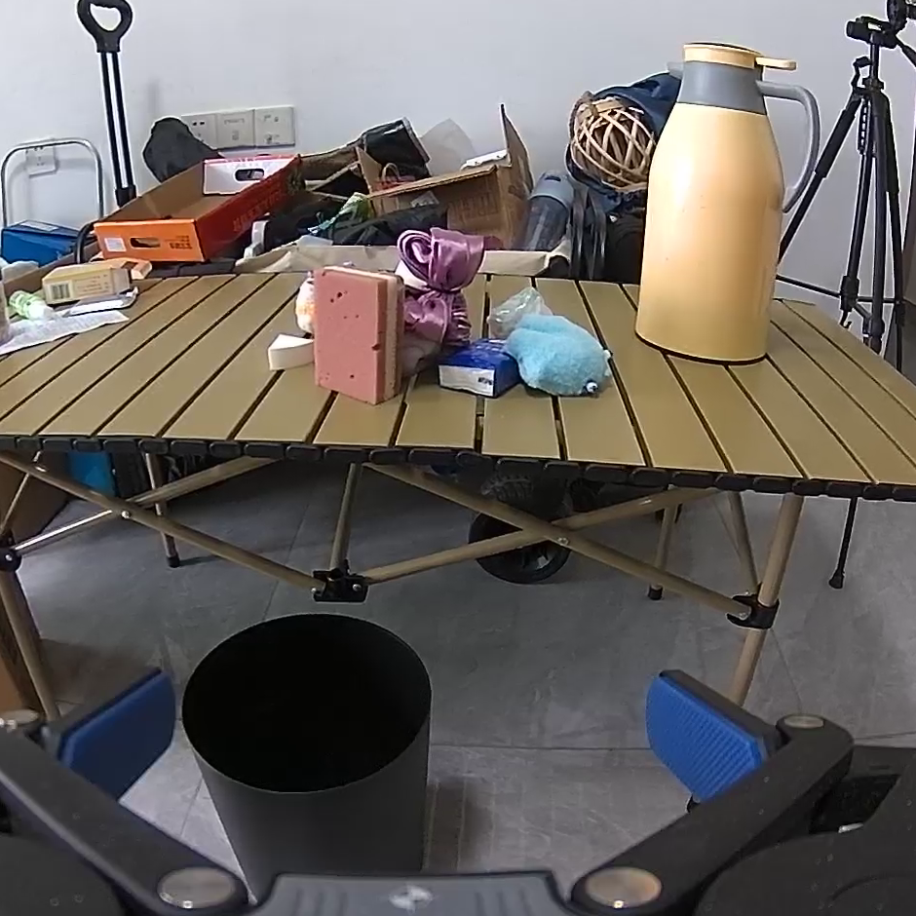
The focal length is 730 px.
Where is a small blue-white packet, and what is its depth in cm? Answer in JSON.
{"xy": [477, 369], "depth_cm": 58.2}
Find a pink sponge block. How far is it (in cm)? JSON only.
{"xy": [356, 335], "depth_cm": 56.2}
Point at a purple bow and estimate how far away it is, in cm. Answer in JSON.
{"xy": [437, 289], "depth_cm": 60.9}
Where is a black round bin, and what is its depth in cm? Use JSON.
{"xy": [307, 752], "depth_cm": 77.4}
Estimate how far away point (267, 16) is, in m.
1.283
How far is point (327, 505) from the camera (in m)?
1.417
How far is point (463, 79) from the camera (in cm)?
132.7
